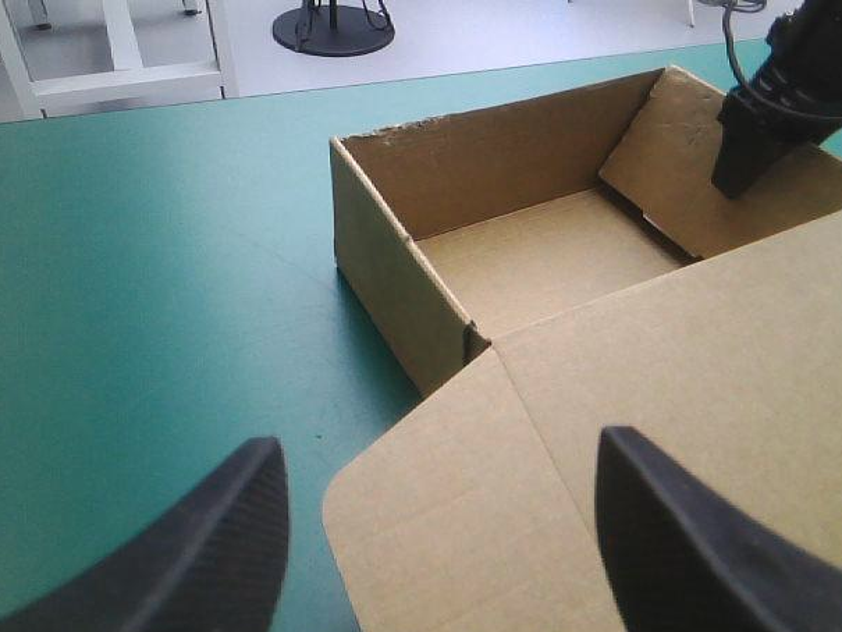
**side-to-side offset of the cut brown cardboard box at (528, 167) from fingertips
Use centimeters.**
7.2 cm right

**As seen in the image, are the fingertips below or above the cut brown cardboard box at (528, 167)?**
below

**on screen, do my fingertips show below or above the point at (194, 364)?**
below

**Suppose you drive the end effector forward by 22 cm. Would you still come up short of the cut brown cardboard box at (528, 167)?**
yes

